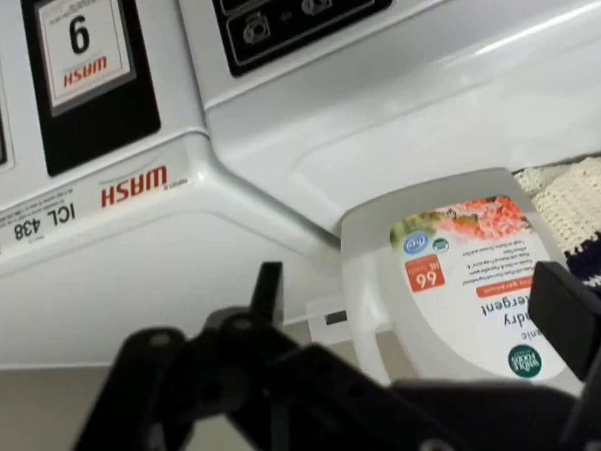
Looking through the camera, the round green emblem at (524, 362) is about 32cm away.
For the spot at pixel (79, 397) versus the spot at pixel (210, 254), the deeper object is the spot at pixel (79, 397).
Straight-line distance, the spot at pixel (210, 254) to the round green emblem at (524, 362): 30cm.
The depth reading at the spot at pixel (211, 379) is 11cm.
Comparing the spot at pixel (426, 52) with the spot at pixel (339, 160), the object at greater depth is the spot at pixel (339, 160).
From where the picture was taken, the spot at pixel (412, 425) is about 7cm away.
